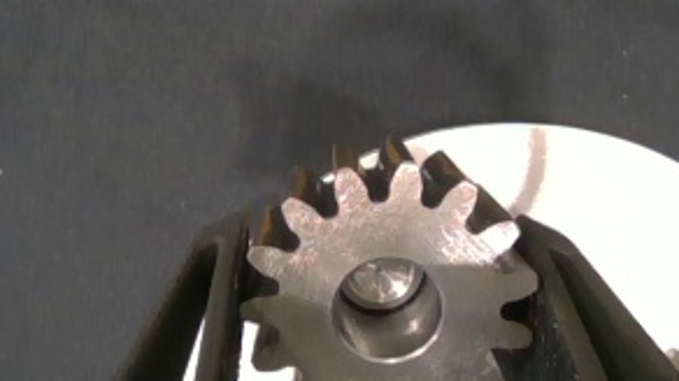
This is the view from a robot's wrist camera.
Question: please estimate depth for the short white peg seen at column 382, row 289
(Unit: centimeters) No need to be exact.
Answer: 12 centimeters.

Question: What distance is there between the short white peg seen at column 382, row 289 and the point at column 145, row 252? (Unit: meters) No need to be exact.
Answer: 0.06 meters.

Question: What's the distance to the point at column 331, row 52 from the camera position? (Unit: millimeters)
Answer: 152 millimeters.

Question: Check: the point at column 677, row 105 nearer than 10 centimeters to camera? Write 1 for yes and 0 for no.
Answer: 0

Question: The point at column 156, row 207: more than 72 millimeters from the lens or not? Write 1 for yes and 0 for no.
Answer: 1

